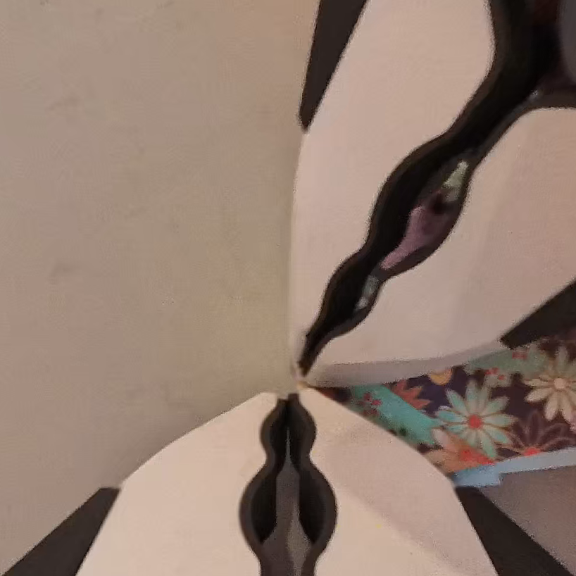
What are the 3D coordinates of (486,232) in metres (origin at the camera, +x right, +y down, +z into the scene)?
(0.036, -0.008, 0.107)

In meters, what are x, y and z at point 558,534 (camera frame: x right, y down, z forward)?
(0.069, 0.062, 0.132)

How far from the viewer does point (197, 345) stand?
161 mm

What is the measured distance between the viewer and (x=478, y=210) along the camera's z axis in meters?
0.107

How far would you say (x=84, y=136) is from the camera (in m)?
0.194

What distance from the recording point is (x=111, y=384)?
0.517 feet

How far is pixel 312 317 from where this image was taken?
0.135 m

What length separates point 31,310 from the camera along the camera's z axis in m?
0.169

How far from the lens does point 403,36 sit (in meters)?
0.112

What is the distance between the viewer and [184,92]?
0.199 m

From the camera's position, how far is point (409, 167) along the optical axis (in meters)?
0.117
